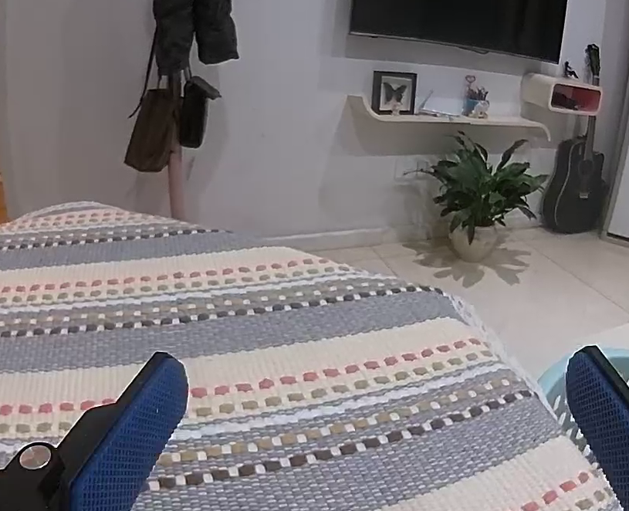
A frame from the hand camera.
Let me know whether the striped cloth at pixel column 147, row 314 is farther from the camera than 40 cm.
no
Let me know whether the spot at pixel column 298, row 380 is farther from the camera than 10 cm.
yes
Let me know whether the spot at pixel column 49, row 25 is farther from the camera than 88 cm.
yes
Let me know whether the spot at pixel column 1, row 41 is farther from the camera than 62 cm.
yes
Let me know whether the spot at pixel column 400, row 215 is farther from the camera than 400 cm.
no
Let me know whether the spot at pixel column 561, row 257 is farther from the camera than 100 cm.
yes
